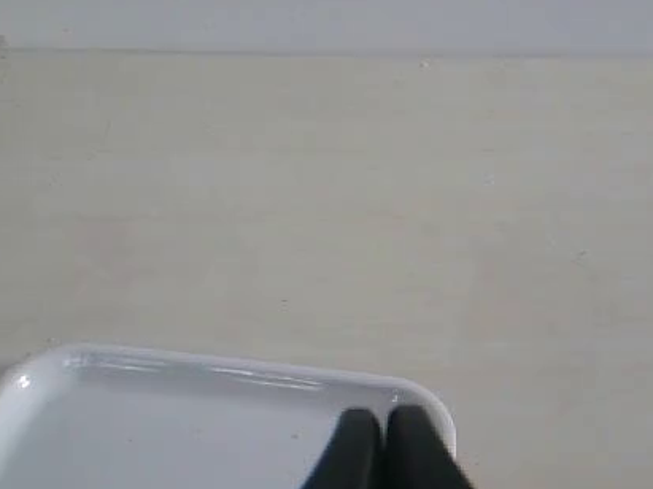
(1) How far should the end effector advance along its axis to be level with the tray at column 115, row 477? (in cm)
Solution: 16.3 centimetres in the pointing direction.
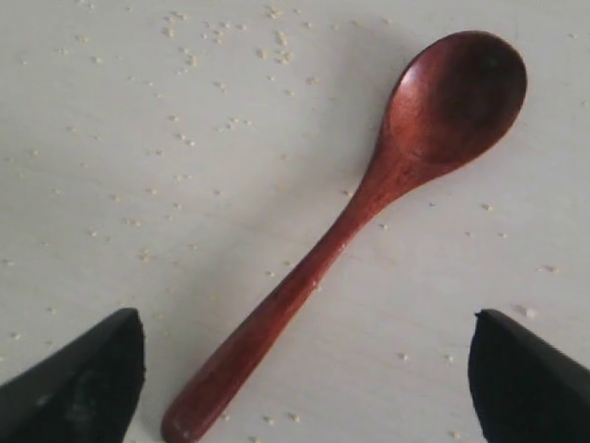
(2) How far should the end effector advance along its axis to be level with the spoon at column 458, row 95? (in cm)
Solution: 7.4 centimetres in the pointing direction.
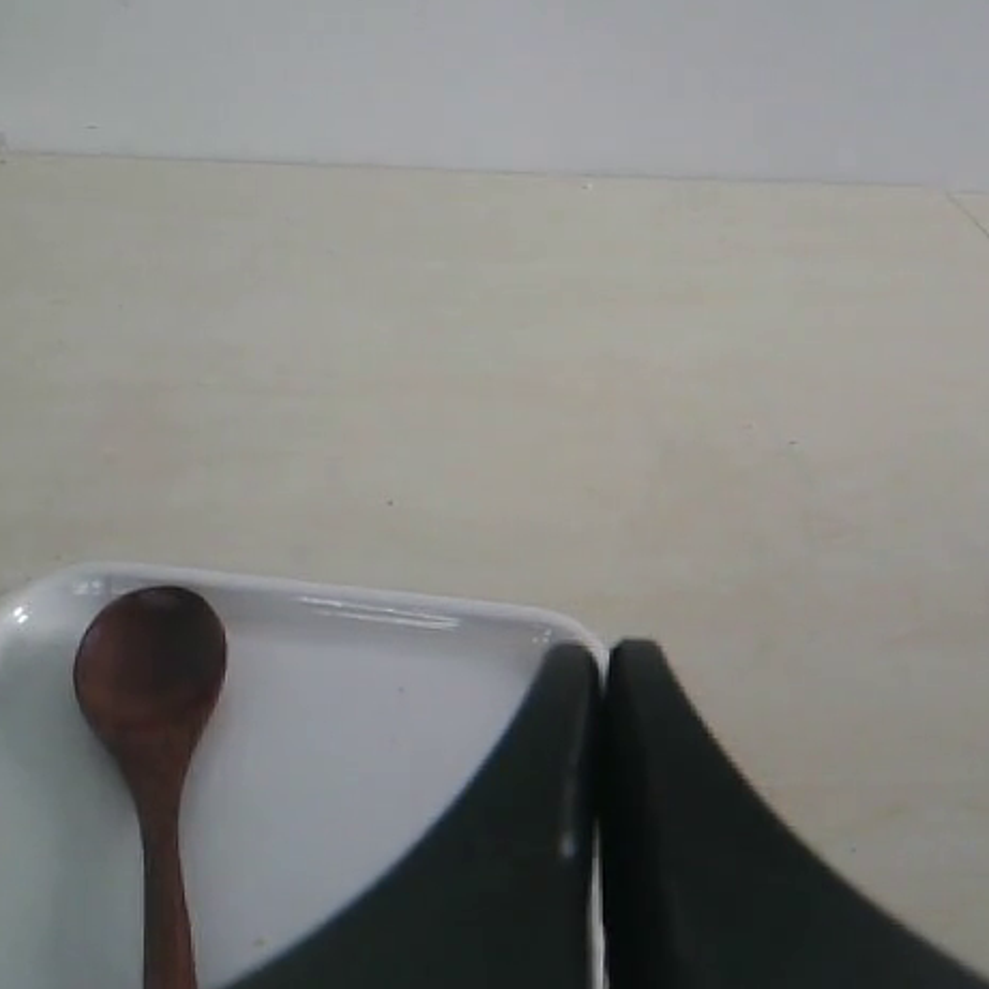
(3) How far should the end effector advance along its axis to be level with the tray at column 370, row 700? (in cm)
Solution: 17.8 centimetres in the pointing direction.
